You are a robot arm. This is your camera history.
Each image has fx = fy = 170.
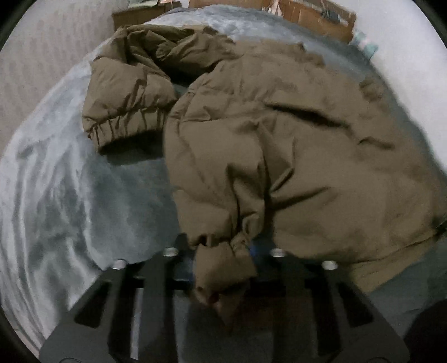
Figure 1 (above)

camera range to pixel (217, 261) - 3 inches
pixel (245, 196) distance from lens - 4 inches
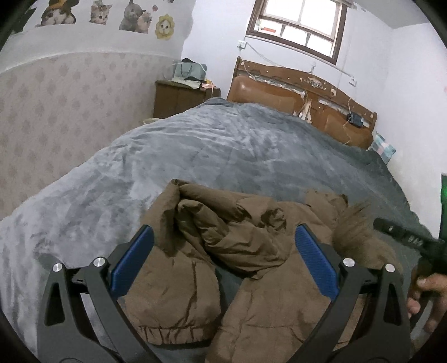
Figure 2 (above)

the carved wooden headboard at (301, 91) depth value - 64 inches
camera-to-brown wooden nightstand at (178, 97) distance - 67 inches
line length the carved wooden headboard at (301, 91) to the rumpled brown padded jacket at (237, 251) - 77 inches
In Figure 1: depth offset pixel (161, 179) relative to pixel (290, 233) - 2 inches
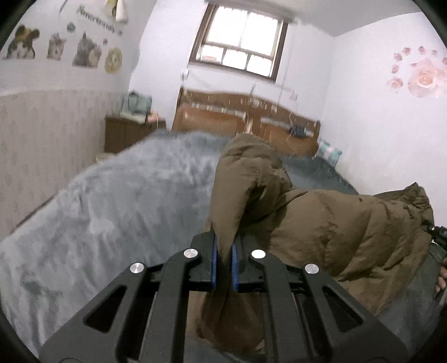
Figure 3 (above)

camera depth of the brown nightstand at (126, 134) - 65 inches
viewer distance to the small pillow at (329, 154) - 65 inches
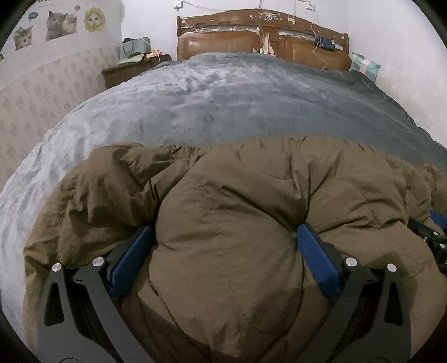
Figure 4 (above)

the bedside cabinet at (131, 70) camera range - 50 inches
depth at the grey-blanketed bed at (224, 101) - 17 inches
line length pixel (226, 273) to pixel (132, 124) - 14 inches
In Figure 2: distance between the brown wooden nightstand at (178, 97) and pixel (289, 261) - 74 inches
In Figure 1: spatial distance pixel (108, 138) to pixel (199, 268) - 6 inches
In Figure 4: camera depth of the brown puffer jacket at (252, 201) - 4 inches
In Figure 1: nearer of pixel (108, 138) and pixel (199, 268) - pixel (199, 268)
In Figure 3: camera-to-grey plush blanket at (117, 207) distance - 20 inches
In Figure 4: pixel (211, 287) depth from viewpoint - 3 inches
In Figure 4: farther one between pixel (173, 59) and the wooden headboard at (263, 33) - pixel (173, 59)
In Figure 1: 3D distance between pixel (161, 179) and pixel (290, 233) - 5 inches
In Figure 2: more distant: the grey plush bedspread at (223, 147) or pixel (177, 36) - pixel (177, 36)
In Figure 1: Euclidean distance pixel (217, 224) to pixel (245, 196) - 1 inch
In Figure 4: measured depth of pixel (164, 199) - 5 inches
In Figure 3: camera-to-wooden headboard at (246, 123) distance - 76 inches
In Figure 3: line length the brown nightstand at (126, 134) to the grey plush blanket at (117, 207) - 58 inches
